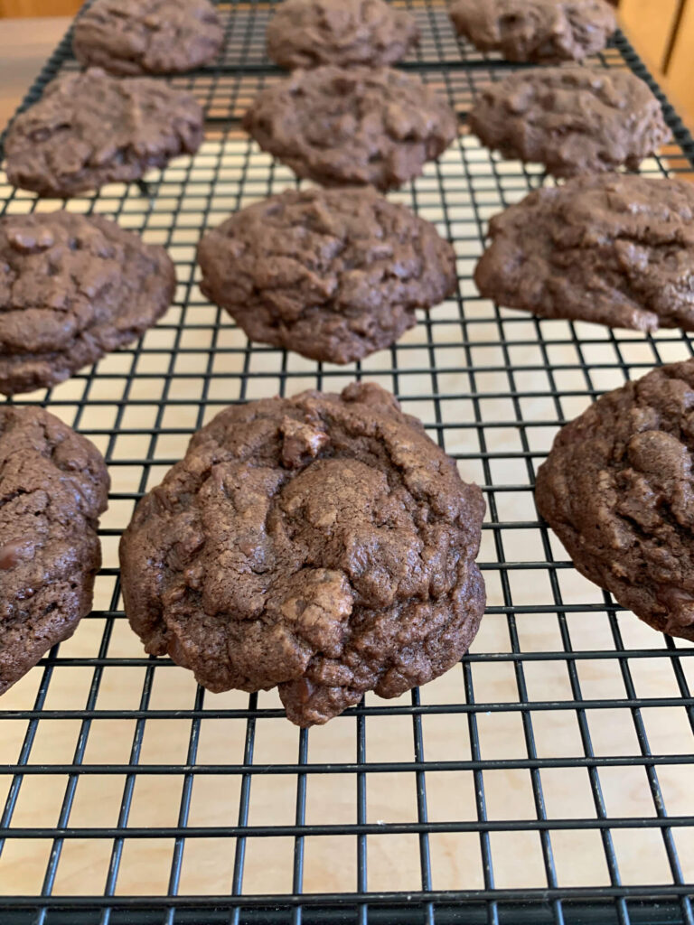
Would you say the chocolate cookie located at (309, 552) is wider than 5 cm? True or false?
true
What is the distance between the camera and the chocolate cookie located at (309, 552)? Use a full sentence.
Measured from the camera, the chocolate cookie located at (309, 552) is 23.3 cm away.
